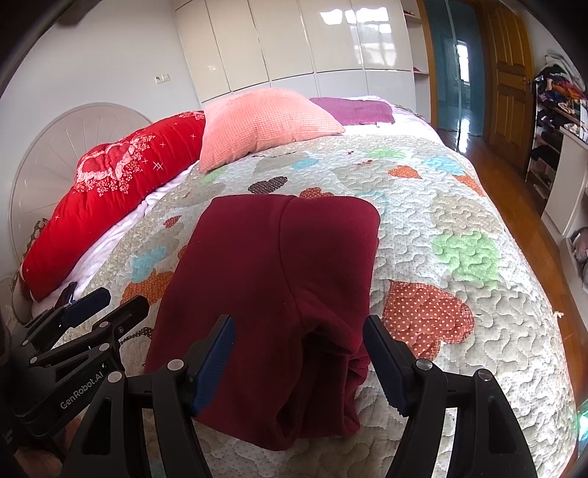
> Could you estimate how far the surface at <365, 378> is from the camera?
Estimated at 6.0 in.
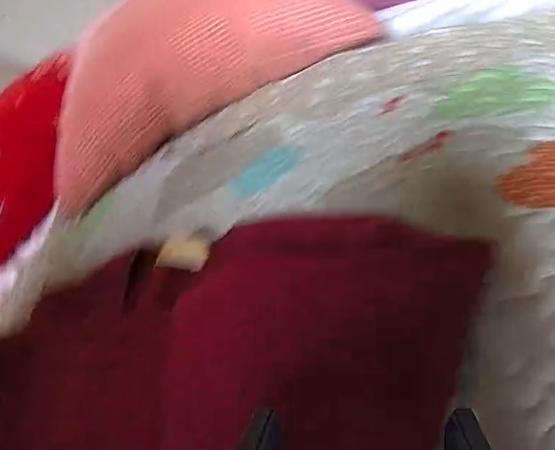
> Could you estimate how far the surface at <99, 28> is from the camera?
Estimated at 21.0 in.
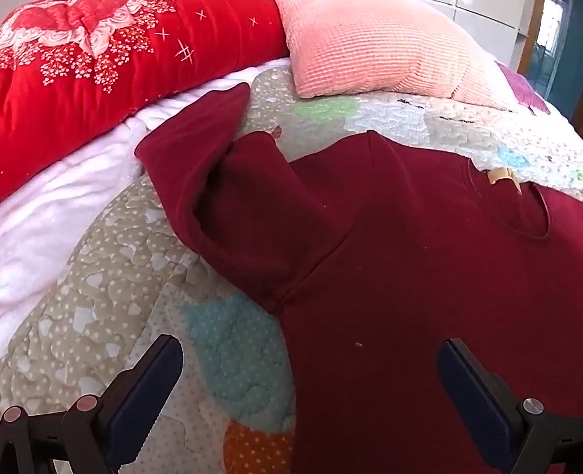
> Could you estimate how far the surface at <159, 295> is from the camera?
Estimated at 6.9 in.
